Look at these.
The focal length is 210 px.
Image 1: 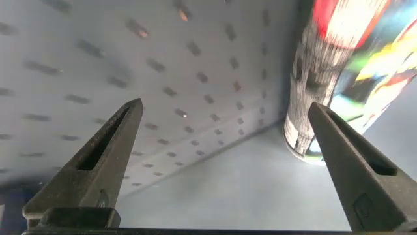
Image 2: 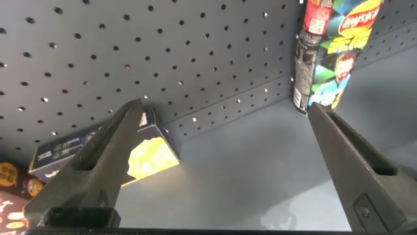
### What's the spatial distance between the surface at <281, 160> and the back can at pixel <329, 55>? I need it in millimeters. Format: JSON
{"result_mm": 152}

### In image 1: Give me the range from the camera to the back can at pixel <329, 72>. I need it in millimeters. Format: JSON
{"result_mm": 118}

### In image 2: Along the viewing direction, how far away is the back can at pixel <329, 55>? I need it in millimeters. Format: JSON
{"result_mm": 259}

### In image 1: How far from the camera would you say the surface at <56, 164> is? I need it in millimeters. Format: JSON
{"result_mm": 155}

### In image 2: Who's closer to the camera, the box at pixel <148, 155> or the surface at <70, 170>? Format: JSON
{"result": "surface at <70, 170>"}

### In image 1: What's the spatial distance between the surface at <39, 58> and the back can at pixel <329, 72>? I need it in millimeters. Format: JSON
{"result_mm": 145}

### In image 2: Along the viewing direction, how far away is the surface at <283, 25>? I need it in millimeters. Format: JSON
{"result_mm": 273}

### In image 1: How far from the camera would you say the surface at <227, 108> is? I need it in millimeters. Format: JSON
{"result_mm": 185}

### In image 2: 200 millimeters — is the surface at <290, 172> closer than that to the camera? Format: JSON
{"result": false}

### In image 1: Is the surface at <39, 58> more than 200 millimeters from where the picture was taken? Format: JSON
{"result": false}

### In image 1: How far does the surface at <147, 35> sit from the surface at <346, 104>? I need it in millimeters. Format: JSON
{"result_mm": 126}

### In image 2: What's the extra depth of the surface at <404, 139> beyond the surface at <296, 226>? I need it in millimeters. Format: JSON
{"result_mm": 50}

